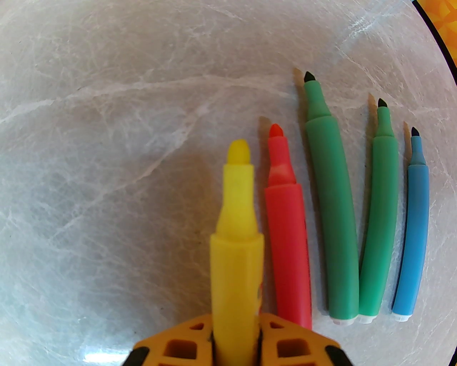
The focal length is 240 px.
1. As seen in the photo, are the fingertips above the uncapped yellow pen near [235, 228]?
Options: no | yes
no
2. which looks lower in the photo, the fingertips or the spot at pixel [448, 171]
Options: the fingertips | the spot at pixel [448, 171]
the fingertips
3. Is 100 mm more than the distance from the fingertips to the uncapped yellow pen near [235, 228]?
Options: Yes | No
Yes
